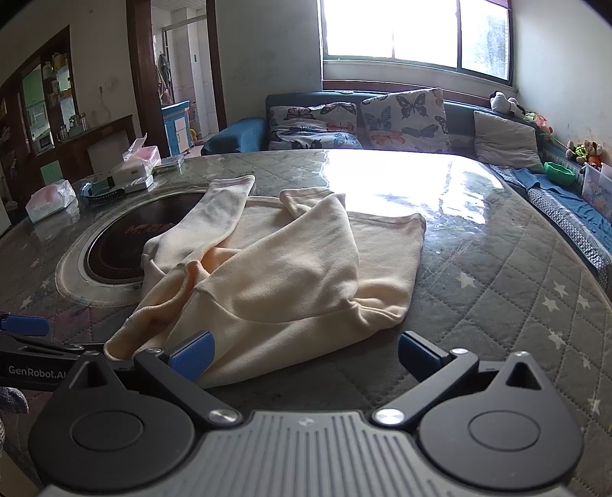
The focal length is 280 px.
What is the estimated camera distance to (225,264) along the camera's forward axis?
0.196 metres

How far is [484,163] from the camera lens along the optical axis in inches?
63.64

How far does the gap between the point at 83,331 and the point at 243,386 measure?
0.601 feet

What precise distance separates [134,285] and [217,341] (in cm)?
16.0

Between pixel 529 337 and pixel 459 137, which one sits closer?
pixel 529 337

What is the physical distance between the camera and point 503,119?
1.547m

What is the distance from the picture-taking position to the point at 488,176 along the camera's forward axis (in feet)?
1.565

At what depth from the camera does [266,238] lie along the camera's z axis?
23.9 cm

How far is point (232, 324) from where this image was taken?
183mm

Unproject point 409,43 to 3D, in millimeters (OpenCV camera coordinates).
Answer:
(1030, -2188, 2027)

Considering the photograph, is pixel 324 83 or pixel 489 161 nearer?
pixel 489 161

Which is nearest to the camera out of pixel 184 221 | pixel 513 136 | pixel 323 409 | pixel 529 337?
pixel 323 409

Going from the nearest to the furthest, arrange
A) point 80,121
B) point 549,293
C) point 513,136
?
point 549,293
point 513,136
point 80,121

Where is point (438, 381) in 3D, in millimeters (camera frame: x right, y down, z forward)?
(37, 33, 68)

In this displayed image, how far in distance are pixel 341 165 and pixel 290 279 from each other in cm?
36.1

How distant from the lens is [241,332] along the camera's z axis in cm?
18.6

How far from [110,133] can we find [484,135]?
305.3cm

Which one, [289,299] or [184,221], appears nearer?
[289,299]

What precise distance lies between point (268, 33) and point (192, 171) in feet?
6.059

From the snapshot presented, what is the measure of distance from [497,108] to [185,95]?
4.113m

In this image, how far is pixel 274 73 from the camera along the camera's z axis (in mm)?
1788

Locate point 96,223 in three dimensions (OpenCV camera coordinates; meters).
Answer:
(-0.372, -0.073, 0.403)

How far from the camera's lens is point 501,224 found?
32.7 cm
